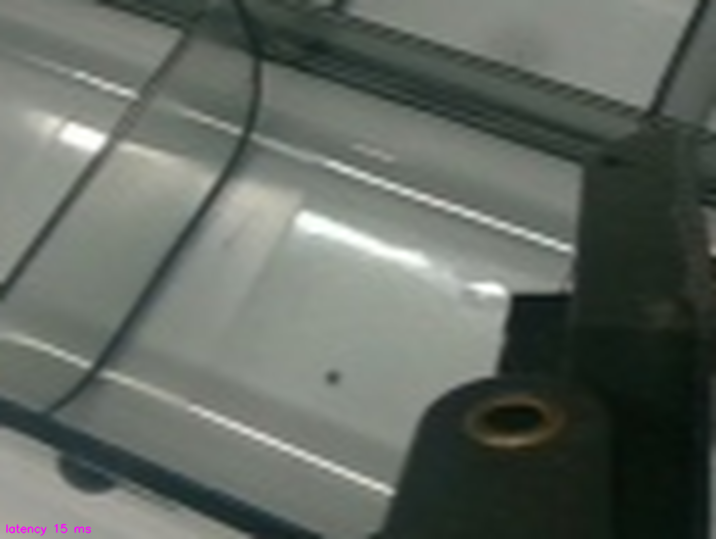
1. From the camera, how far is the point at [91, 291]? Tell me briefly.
The depth is 0.16 m.
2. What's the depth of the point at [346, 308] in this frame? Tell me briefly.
Around 0.17 m.
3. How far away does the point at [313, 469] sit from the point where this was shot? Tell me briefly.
Roughly 0.16 m.
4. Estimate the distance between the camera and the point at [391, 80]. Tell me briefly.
Roughly 0.17 m.
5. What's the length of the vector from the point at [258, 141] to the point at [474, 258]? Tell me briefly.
About 0.04 m apart.
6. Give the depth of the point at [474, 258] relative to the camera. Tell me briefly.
Roughly 0.16 m.
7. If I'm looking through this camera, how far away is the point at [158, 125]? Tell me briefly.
It's roughly 0.16 m from the lens.
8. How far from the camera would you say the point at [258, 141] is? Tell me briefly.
That's 0.18 m.
